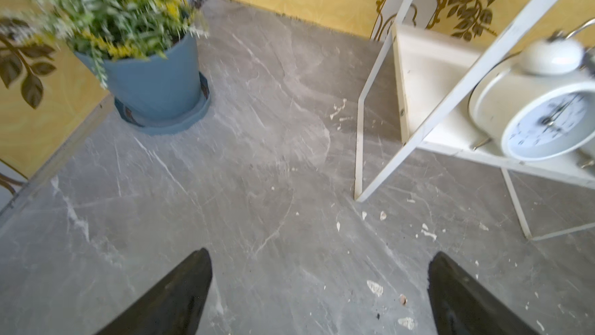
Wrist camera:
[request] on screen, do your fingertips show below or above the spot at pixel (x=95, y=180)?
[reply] below
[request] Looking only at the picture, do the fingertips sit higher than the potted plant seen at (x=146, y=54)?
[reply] no
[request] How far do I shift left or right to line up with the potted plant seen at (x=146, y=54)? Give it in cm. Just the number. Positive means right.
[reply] -19.2
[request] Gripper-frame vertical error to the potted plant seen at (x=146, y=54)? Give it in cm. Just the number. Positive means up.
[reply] 4.8
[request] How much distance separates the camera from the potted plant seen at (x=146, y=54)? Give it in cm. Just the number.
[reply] 25.9
